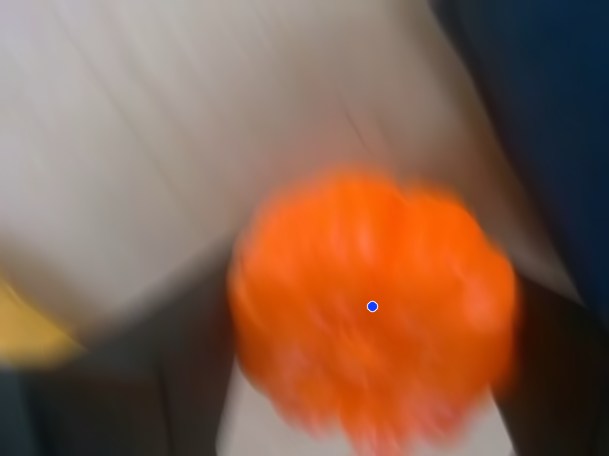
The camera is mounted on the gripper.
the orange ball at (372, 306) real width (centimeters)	4.8
